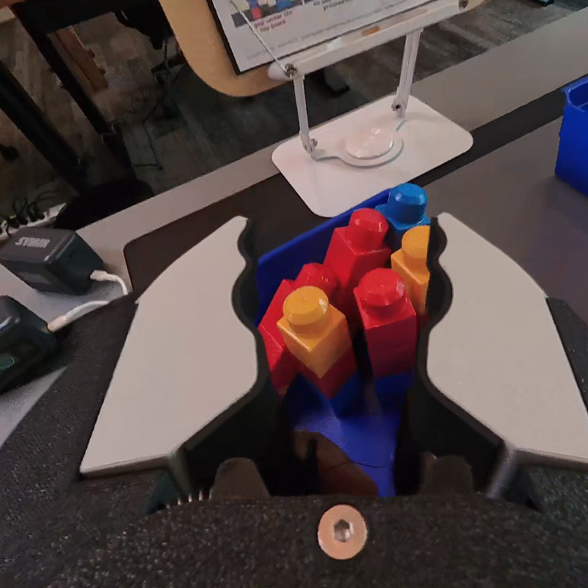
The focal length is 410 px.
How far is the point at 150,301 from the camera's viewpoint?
3.82 inches

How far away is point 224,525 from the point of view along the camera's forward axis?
56 mm

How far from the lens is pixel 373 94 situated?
1775 mm

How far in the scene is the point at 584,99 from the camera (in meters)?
0.348

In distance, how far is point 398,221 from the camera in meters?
0.276

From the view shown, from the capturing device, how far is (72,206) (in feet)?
5.403

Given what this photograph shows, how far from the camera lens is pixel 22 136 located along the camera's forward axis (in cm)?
223.6

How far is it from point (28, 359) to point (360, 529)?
1.455 ft

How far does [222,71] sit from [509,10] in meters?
2.430

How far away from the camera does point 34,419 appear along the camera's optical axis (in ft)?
0.250

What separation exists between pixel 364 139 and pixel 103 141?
5.482 feet

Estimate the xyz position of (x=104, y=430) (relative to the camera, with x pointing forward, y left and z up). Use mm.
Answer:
(73, 29, -21)

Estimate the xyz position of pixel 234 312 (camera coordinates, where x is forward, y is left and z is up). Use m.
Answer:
(0.092, 0.012, -0.003)

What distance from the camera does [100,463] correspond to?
0.069 metres

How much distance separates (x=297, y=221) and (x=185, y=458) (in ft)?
1.354

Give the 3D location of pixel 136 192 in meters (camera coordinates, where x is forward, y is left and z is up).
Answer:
(1.656, 0.600, 0.417)
